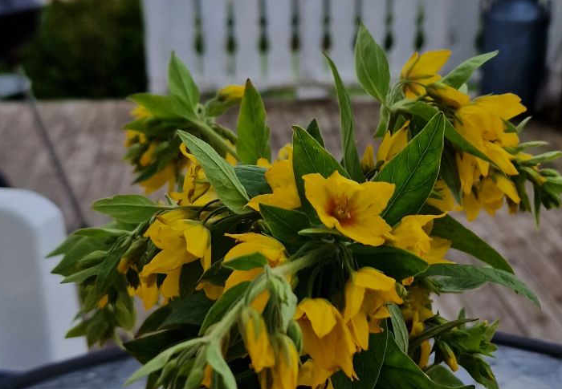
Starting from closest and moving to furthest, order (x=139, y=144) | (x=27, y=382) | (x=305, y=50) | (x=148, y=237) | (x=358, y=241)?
(x=358, y=241), (x=148, y=237), (x=139, y=144), (x=27, y=382), (x=305, y=50)

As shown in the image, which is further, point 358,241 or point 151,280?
point 151,280

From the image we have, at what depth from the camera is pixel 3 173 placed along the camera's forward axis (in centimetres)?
356

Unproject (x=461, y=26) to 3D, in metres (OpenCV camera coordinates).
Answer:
(0.93, -0.87, 4.52)

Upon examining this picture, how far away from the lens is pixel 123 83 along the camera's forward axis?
6080mm

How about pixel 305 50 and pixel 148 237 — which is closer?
pixel 148 237

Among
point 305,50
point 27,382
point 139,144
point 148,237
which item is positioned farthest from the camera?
point 305,50

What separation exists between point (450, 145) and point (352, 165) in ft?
0.21

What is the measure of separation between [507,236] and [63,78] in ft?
13.2

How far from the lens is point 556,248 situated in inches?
109

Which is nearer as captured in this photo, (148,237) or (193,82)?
(148,237)

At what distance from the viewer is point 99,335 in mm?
659

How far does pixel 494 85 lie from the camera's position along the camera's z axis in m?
4.14

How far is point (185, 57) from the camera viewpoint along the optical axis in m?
4.47

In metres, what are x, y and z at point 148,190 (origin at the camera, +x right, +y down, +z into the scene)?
(-0.10, 0.00, 0.67)

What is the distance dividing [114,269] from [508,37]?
3.74 metres

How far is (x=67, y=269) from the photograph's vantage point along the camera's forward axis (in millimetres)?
596

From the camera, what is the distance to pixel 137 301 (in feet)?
7.80

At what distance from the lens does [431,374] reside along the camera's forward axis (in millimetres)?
539

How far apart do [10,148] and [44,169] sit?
376 mm

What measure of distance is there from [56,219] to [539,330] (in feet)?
4.78

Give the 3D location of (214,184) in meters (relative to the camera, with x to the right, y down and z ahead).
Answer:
(-0.04, -0.01, 0.48)

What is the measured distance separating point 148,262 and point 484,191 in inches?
8.6
